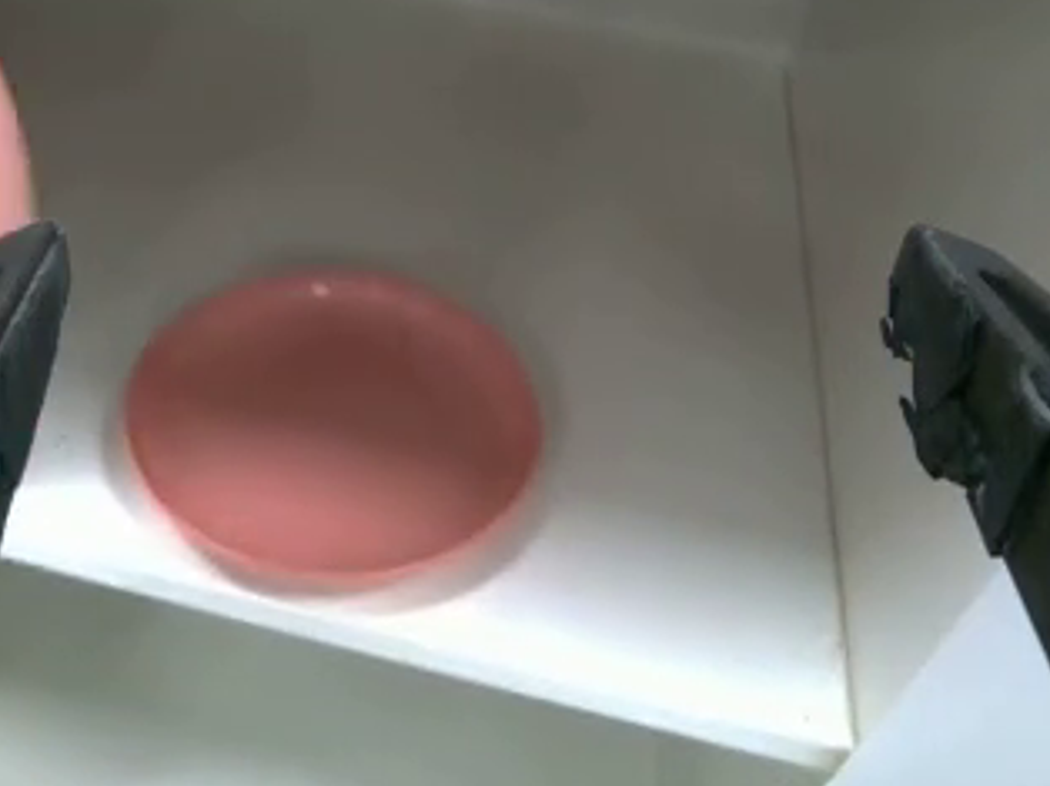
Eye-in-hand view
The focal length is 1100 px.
true width of the pink plate - 162 mm
